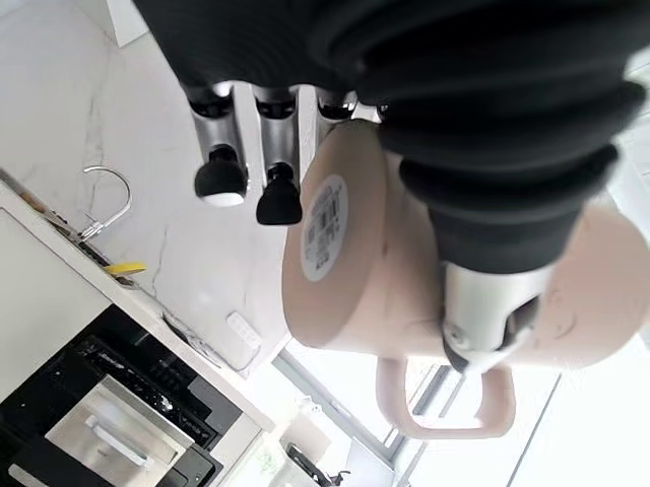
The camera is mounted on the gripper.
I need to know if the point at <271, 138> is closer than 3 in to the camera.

no

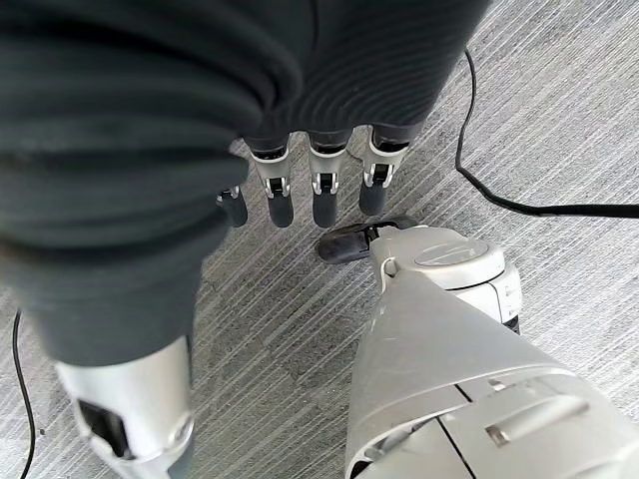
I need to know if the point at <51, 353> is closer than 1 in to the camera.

no

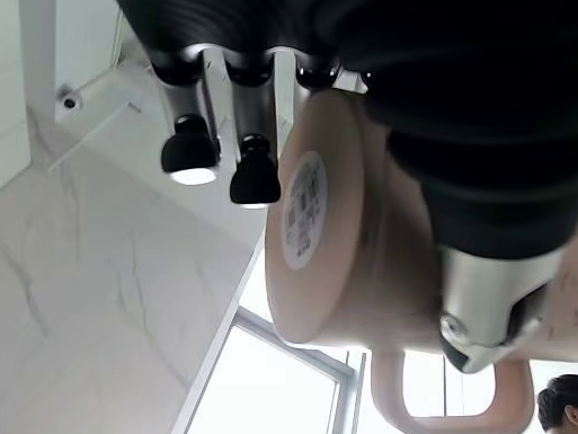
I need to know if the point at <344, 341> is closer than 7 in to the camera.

yes

